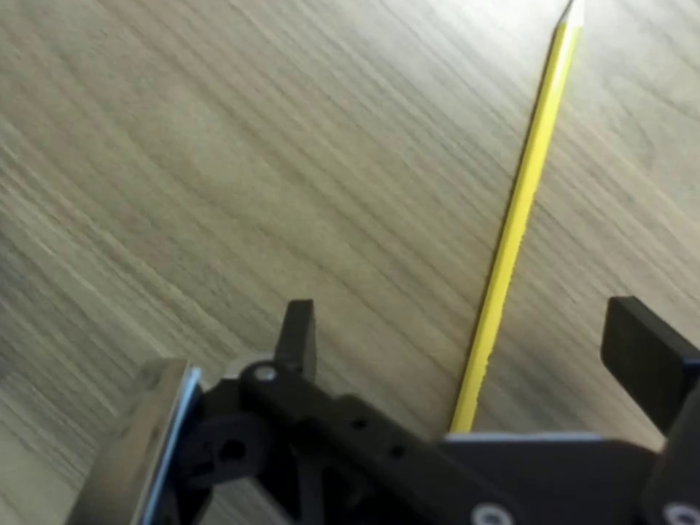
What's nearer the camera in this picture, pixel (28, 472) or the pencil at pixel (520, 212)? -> I'd say the pencil at pixel (520, 212).
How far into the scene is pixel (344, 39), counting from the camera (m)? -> Maybe 0.188 m.
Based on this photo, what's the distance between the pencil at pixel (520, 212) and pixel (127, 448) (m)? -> Looks like 0.146 m.
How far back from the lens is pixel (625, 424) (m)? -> The camera is 0.206 m from pixel (625, 424).
